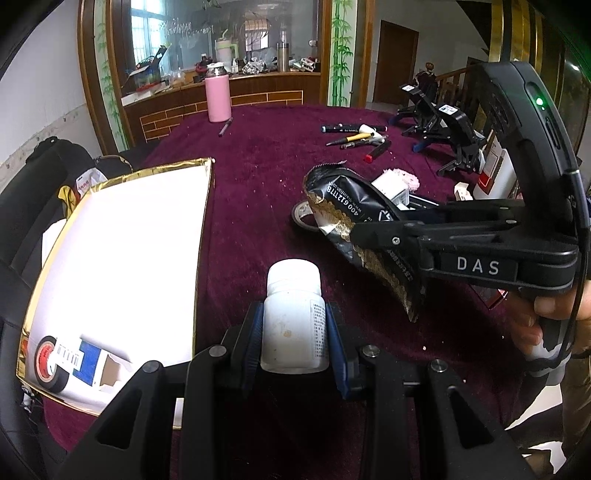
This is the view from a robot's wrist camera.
Query: Which has more distance from the camera: the white pill bottle or the pouch?
Result: The pouch
Query: How far into the scene is the gold-rimmed white box, counting from the camera?
Result: About 21.0cm
Query: How much is the width of the white pill bottle?
Result: About 3.1cm
Query: Using depth, how far is the maroon table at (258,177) from the white pill bottle at (293,318)?
Result: About 28.0cm
Query: Estimate the true distance between the gold-rimmed white box at (122,258) and the pouch at (343,211).
Result: About 24.5cm
